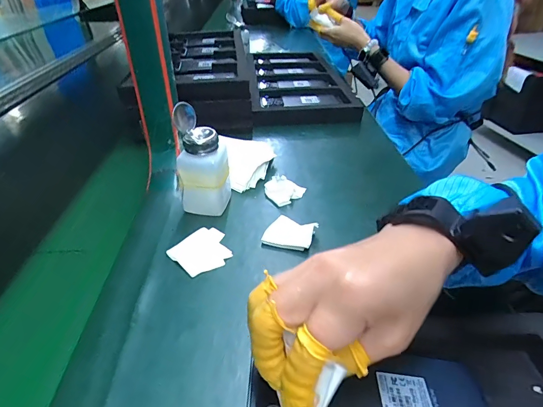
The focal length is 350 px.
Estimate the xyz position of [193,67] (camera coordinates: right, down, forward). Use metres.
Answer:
(-0.157, -0.272, 0.708)

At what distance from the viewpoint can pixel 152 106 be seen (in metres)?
0.460

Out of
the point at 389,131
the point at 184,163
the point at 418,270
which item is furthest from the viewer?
the point at 389,131

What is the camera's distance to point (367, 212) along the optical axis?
0.458m

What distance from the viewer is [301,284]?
20.3 cm

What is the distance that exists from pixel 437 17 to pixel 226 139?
0.507 m

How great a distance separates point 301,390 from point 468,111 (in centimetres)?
87.9

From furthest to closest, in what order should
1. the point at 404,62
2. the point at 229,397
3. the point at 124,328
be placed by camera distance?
the point at 404,62, the point at 124,328, the point at 229,397

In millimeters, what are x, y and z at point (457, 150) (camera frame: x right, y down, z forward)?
(474, -136, 903)

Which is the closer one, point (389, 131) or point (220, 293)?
point (220, 293)

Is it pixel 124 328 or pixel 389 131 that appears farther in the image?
pixel 389 131

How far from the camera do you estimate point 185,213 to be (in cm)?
44.9

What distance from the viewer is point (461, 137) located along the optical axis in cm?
89.2

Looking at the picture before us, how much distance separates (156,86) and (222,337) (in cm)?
31.4

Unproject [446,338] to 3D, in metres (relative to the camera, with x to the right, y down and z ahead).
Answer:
(0.137, 0.106, 0.276)

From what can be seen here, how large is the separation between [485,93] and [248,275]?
2.444 ft

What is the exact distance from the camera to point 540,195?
0.982 ft

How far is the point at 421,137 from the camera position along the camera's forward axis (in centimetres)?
87.7

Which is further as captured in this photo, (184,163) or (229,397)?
(184,163)

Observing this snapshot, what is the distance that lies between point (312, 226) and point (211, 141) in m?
0.152

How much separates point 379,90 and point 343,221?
1.942 feet

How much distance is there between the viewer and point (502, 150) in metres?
1.860

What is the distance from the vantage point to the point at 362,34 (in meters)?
0.816
